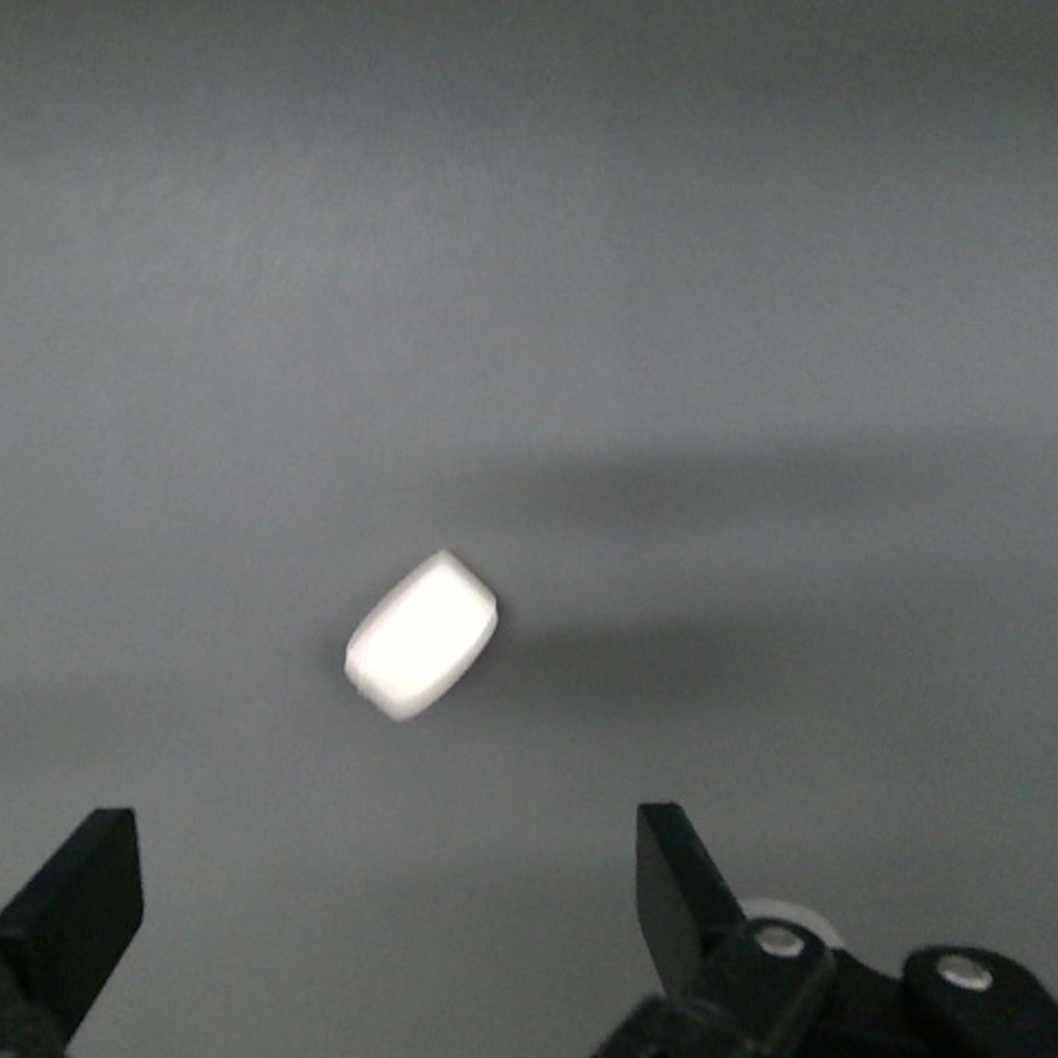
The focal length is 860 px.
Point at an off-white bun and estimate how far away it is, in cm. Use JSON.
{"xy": [424, 633], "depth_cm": 34.9}
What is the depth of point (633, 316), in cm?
33.7
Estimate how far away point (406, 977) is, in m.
0.407
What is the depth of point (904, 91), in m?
0.316
